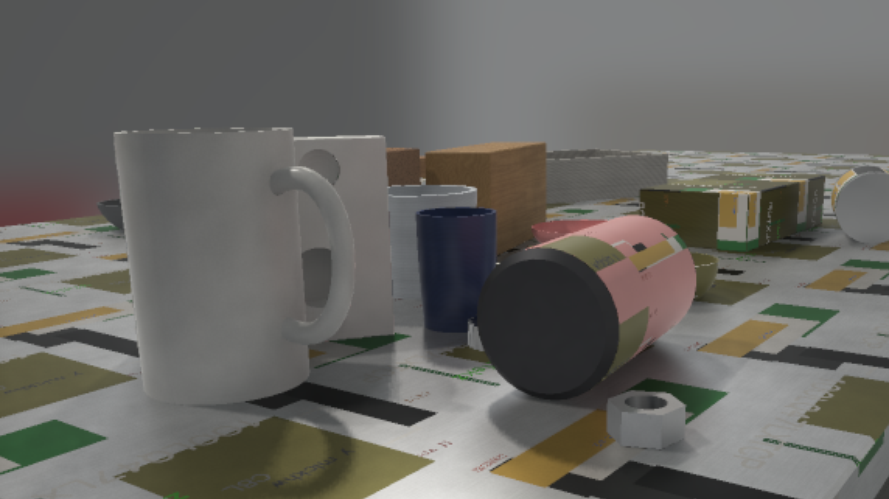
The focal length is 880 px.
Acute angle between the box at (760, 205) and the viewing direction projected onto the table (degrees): 41
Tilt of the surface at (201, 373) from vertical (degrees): 0
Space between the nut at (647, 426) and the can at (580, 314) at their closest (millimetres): 17
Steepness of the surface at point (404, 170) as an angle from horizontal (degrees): 90
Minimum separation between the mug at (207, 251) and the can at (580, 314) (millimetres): 54
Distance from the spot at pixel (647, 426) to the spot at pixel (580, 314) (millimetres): 59
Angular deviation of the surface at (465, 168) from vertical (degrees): 0
